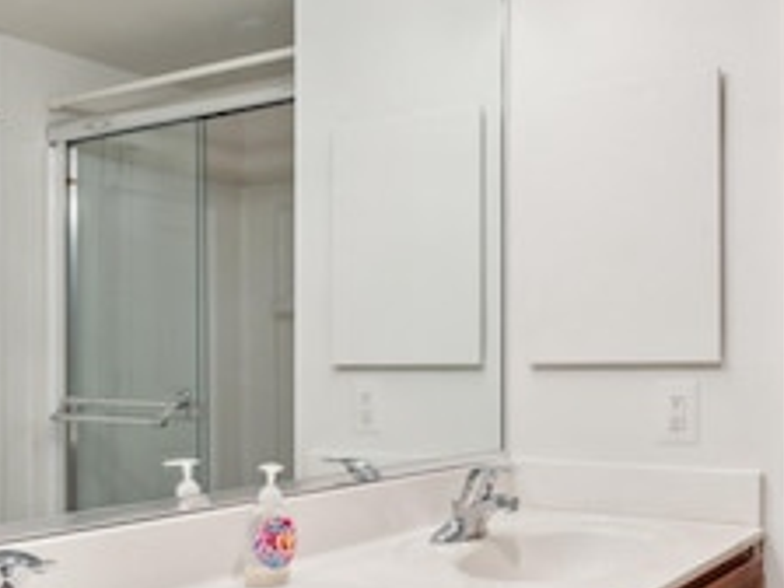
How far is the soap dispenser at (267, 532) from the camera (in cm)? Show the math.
Edge pixels: (278, 463), (261, 586)
Physical size ~ 18.0 cm
Size in pixels = sqrt((278 - 261)**2 + (586 - 463)**2) = 124 px
Focal length ~ 960 px
Depth = focal length * physical size / size in pixels = 960 * 18.0 / 124 = 139.4 cm
